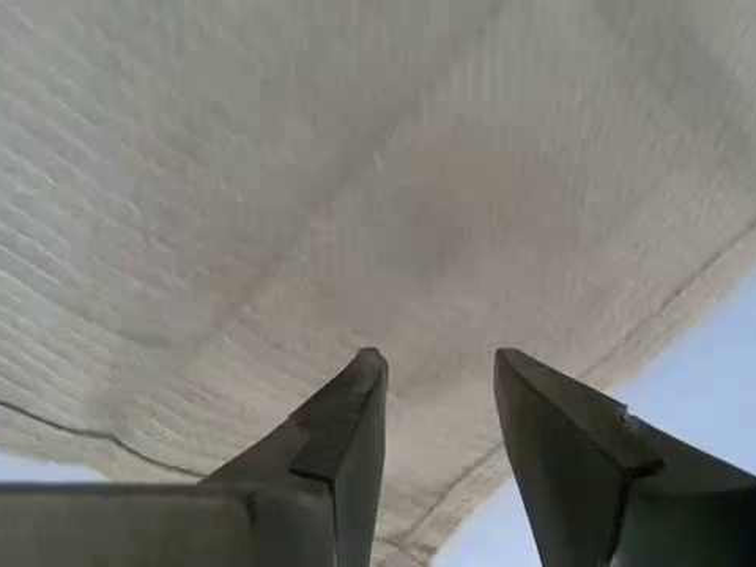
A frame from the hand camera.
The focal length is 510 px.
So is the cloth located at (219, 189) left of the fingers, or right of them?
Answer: left
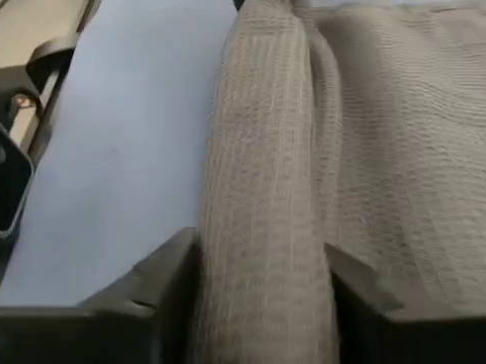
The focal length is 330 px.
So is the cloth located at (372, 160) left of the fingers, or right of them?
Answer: right
